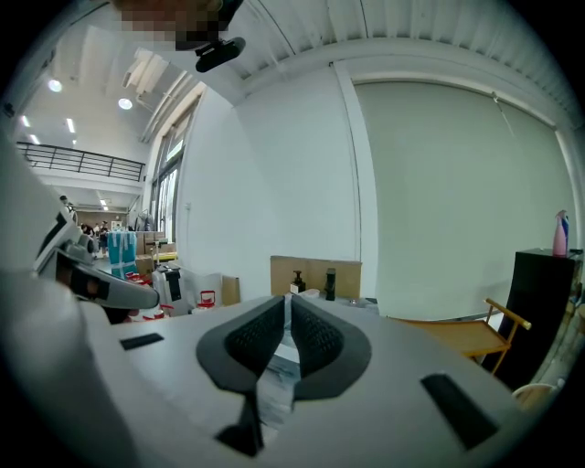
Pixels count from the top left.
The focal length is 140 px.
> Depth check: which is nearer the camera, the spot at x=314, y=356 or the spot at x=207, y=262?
the spot at x=314, y=356
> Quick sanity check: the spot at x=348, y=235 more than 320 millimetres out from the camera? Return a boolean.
true
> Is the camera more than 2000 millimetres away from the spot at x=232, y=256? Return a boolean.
false
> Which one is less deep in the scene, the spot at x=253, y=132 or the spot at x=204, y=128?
the spot at x=253, y=132
